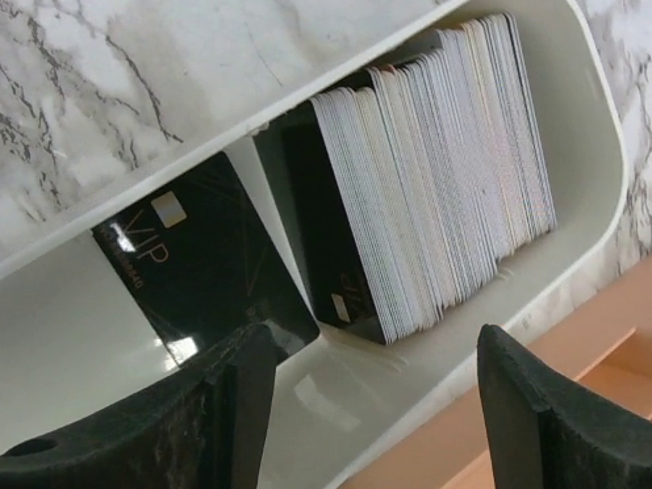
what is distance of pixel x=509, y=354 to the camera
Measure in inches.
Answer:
About 4.4 inches
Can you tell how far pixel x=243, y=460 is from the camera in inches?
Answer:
About 4.7 inches
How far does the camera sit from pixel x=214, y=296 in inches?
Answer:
About 8.7 inches
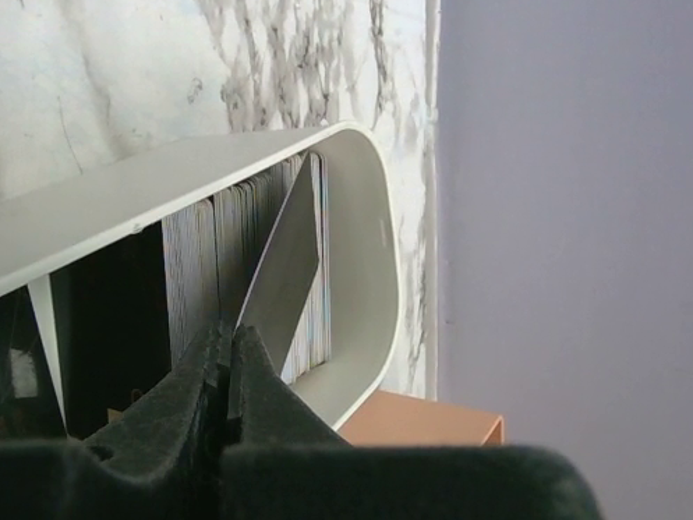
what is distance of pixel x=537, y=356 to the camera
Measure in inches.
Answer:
About 19.6 inches
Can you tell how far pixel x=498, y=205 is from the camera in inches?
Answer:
About 19.4 inches
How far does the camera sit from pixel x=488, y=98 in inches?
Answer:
About 19.0 inches
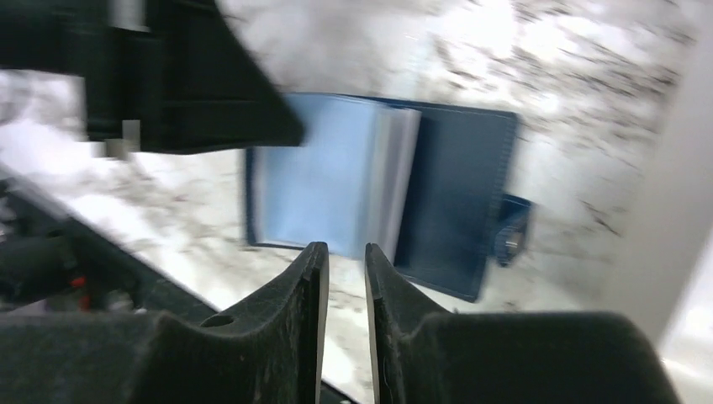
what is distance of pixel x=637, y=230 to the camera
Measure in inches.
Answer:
About 7.1 inches
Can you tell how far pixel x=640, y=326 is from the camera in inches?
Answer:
About 7.4 inches
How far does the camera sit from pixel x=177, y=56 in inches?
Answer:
About 5.9 inches
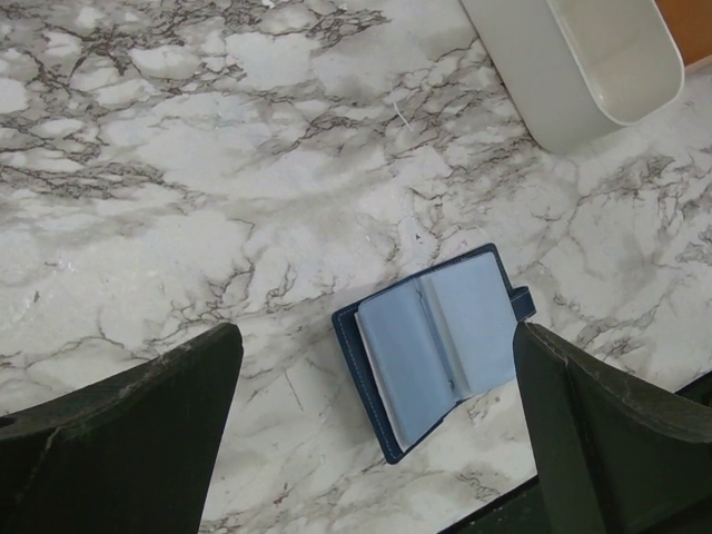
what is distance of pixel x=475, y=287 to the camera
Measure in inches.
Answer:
About 13.6 inches
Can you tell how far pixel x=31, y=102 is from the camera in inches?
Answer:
About 11.8 inches
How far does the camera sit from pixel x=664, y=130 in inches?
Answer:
About 17.5 inches
